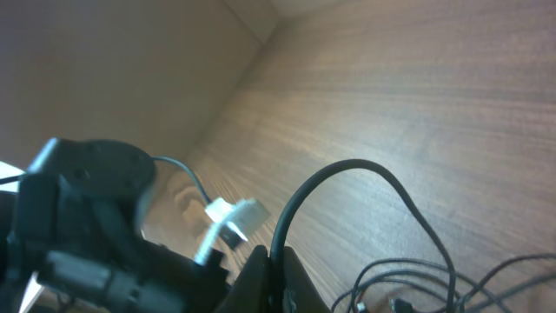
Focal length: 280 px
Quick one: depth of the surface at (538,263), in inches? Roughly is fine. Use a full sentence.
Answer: The camera is separated from the surface at (538,263) by 9 inches.
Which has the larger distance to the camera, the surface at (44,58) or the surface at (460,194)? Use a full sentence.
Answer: Out of the surface at (44,58) and the surface at (460,194), the one further from the camera is the surface at (44,58).
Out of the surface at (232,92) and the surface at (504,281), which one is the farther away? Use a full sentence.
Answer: Ranking the surface at (232,92) and the surface at (504,281) by depth, the farther comes out as the surface at (232,92).
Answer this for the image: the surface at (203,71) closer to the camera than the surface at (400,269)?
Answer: no
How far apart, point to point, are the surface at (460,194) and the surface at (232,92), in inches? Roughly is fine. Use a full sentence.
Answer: The actual distance between the surface at (460,194) and the surface at (232,92) is close to 28 inches.
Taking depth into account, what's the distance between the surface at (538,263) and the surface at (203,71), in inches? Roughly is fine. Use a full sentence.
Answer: The vector from the surface at (538,263) to the surface at (203,71) has a length of 32 inches.
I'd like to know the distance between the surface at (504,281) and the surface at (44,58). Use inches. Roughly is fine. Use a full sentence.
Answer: The straight-line distance between the surface at (504,281) and the surface at (44,58) is 36 inches.
